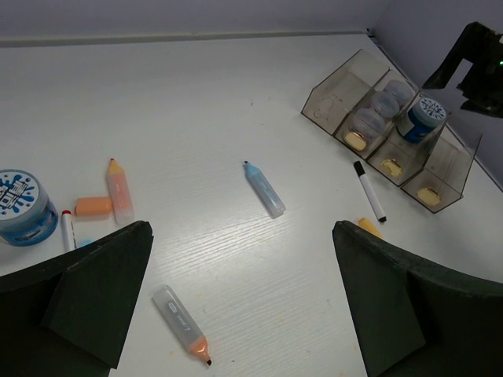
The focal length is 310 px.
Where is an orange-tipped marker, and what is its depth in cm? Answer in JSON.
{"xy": [181, 324], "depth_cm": 34.8}
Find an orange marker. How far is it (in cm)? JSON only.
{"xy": [119, 188], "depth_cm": 40.8}
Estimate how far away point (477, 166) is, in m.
0.68
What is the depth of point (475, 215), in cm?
59.2
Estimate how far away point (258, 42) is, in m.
0.69
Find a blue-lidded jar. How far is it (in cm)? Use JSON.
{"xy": [23, 206], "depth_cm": 30.8}
